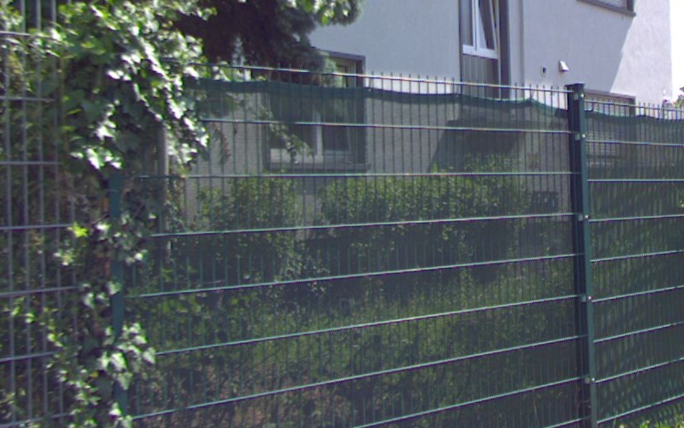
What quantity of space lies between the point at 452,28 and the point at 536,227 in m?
9.08

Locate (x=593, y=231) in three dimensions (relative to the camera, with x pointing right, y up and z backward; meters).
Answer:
(1.29, -0.09, -4.35)

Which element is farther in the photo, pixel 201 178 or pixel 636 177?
pixel 636 177

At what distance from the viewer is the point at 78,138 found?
2957mm

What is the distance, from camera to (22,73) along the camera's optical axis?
2.84m

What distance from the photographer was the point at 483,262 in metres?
3.98

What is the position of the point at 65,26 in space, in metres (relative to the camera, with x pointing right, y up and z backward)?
(-0.94, 0.62, -2.98)

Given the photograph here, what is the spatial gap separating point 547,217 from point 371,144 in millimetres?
1143

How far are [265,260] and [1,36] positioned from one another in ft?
3.97

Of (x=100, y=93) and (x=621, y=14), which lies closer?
(x=100, y=93)

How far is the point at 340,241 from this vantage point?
11.6ft

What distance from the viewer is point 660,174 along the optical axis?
485 centimetres

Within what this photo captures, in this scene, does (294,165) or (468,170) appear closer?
(294,165)

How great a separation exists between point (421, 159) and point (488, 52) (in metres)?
10.3

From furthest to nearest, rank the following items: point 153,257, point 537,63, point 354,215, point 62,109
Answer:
point 537,63 > point 354,215 > point 153,257 > point 62,109

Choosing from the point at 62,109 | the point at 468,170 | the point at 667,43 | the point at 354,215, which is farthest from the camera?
the point at 667,43

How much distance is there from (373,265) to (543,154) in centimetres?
119

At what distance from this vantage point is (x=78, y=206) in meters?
3.01

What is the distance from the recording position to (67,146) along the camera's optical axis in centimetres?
293

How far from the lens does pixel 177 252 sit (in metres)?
3.17

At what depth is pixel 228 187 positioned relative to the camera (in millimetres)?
3293

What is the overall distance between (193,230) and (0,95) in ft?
2.60

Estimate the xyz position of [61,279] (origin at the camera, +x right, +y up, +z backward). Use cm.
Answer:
(-94, -21, -299)
